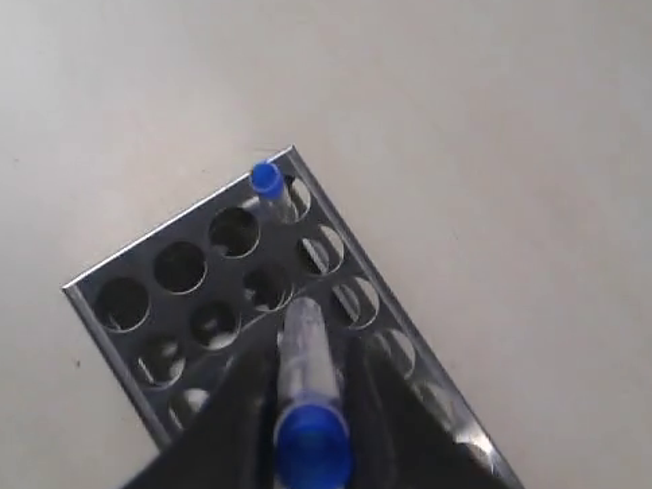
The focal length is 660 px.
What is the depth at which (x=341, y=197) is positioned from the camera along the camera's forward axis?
0.373 metres

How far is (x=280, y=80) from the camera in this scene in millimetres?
379

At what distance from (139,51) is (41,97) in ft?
0.191

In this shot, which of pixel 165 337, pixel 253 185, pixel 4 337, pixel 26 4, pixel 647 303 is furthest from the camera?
pixel 647 303

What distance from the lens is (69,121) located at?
35.3 centimetres

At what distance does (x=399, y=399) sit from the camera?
0.095 metres

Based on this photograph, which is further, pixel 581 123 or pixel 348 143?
pixel 581 123

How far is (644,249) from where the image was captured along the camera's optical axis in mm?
398

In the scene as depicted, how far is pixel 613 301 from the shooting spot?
0.389m

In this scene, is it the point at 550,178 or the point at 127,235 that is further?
the point at 550,178

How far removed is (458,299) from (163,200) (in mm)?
171

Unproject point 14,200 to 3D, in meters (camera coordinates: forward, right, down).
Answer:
(0.341, -0.160, -0.023)

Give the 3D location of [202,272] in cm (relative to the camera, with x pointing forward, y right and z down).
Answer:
(26.8, -5.0, 1.1)

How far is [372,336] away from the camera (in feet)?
0.897

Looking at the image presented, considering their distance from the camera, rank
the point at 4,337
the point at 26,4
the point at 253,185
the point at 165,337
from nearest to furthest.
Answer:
1. the point at 253,185
2. the point at 165,337
3. the point at 4,337
4. the point at 26,4

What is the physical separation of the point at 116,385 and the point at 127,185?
103 millimetres

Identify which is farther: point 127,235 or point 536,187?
point 536,187

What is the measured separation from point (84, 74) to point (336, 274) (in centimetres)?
19.1

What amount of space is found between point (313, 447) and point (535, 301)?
302mm

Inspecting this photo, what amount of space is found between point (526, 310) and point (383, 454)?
31.5 centimetres

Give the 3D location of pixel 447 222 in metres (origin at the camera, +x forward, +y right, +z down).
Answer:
(0.381, 0.070, -0.012)

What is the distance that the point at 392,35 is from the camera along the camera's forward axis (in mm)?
396

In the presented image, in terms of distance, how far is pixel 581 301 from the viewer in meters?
0.385
